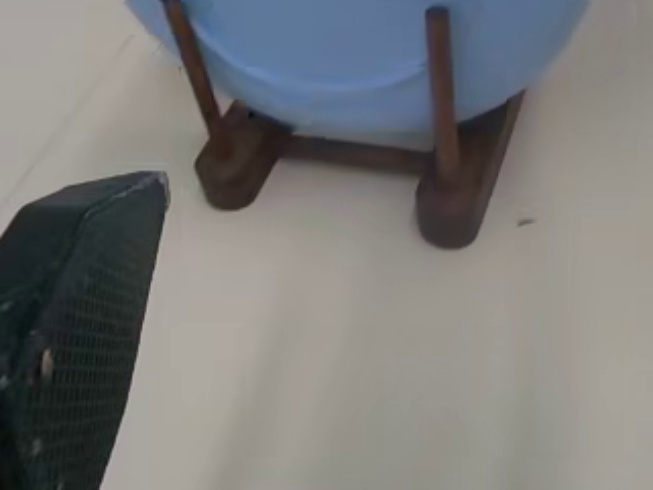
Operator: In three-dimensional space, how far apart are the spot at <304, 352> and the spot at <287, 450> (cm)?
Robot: 3.4 cm
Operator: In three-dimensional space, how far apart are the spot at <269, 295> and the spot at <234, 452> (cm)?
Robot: 5.8 cm
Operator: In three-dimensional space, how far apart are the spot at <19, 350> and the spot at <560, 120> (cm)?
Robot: 28.0 cm
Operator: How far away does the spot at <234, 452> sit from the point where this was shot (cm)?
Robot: 25.7 cm
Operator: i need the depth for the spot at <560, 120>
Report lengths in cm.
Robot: 31.3 cm
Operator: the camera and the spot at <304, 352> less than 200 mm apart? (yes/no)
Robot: no
